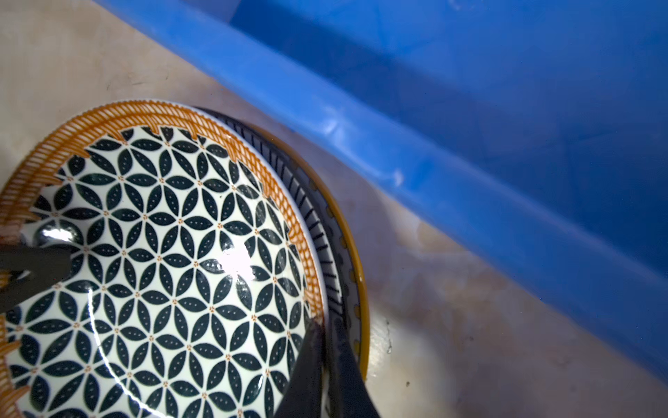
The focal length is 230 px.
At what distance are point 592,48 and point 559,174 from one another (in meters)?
0.059

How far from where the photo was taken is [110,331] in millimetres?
147

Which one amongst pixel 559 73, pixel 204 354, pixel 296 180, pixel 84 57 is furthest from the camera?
pixel 84 57

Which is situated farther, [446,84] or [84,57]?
[84,57]

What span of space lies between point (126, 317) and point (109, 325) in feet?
0.041

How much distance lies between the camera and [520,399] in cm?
11.8

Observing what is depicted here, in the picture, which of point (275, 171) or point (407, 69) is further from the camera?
point (407, 69)

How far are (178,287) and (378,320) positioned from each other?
12.3 centimetres

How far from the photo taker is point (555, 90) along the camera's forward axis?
0.117 meters

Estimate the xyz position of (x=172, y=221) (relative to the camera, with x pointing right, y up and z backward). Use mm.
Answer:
(-94, -14, -145)

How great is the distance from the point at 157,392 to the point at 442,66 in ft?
0.802

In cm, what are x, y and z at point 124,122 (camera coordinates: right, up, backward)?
(-11.0, 3.9, -12.9)

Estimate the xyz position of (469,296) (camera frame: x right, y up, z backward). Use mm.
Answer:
(79, -50, -127)

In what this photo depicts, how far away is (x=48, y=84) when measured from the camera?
0.235 metres

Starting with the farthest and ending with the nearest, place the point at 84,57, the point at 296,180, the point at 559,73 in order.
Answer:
the point at 84,57, the point at 559,73, the point at 296,180

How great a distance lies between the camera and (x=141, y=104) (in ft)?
0.402

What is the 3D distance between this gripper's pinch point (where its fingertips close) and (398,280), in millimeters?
62

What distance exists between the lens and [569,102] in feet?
0.378

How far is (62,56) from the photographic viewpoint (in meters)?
0.232

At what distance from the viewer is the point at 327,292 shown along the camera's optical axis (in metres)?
0.088

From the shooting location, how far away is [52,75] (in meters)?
0.235

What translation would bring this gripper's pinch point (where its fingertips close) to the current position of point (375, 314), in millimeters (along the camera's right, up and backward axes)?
(32, -14, -45)

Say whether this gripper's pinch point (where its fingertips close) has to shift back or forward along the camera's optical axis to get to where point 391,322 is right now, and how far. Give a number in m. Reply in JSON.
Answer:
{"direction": "forward", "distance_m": 0.042}

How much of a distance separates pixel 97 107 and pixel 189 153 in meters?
0.049

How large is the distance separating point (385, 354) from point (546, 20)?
0.188 m

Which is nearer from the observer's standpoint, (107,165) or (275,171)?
(275,171)

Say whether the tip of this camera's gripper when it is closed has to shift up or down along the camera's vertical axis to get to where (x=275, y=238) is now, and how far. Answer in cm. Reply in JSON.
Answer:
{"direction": "up", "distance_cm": 3.0}
